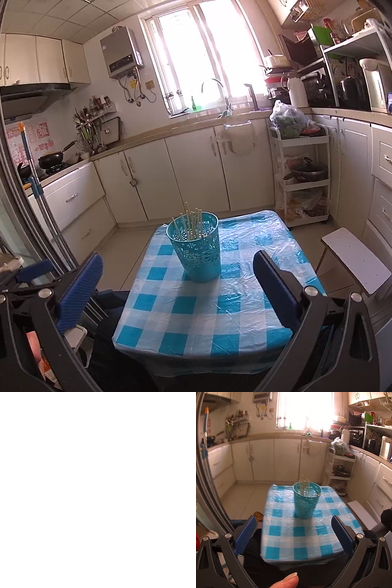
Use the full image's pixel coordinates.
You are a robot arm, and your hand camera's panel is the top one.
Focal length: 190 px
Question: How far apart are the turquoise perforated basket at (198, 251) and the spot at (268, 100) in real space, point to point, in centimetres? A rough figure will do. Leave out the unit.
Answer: 169

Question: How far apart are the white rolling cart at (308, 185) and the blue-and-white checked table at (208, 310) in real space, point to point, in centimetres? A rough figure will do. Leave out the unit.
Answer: 99

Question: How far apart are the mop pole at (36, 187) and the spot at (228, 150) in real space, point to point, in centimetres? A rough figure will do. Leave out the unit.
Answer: 115

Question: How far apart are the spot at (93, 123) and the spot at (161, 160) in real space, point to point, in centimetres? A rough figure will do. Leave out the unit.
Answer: 107

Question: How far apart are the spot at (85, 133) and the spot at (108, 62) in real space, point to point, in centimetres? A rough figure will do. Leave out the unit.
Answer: 83

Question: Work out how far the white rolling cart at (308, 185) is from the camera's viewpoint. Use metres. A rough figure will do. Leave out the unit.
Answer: 1.01

